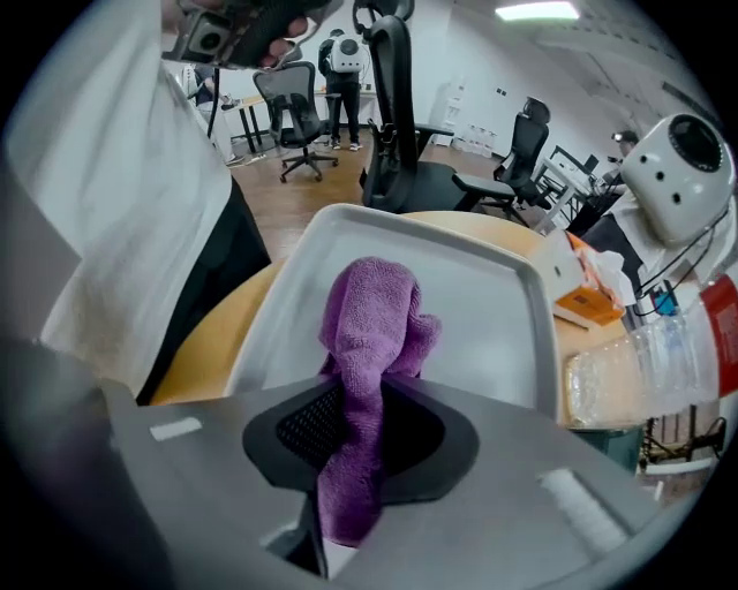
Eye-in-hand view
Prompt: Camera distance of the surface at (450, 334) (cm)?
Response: 13.2 centimeters

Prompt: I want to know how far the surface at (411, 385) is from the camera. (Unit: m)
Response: 0.082 meters

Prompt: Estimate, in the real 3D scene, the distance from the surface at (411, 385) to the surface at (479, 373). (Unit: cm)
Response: 7.9 centimeters

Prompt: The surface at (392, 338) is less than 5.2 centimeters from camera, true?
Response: no

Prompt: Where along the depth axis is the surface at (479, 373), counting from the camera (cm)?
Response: 11.8 centimeters

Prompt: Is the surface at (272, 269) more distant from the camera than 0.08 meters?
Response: yes

